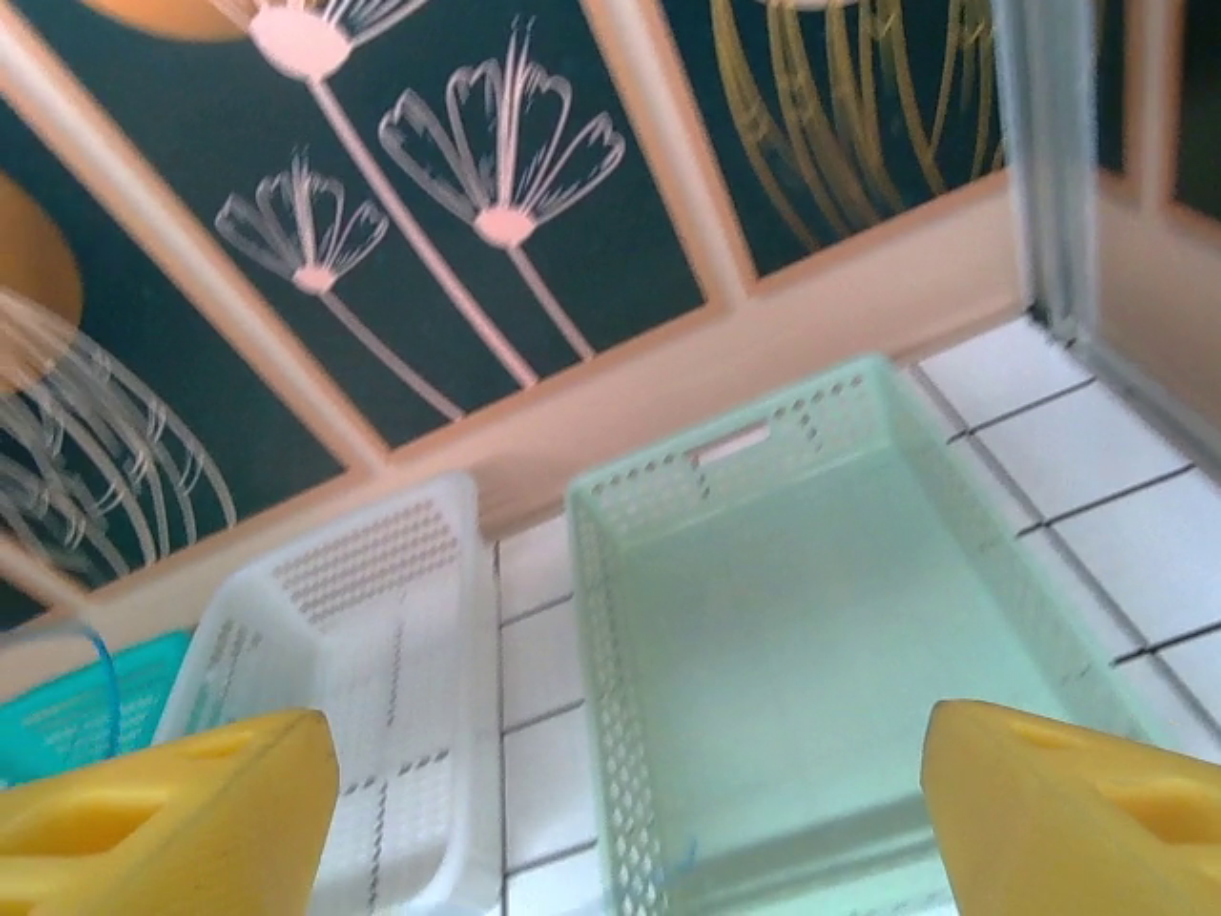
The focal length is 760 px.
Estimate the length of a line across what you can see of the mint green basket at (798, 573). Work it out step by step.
True size ≈ 25.3 cm
Opposite edges: (597, 761), (1041, 571)
Size in the image = √((1041 − 597)² + (761 − 571)²) = 483 px
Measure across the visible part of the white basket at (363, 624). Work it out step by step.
True size ≈ 24.6 cm
Opposite edges: (170, 700), (496, 694)
Size in the image = √((496 − 170)² + (700 − 694)²) = 326 px
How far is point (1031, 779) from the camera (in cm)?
7.0
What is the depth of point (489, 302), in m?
0.60
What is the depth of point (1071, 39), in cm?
49.0
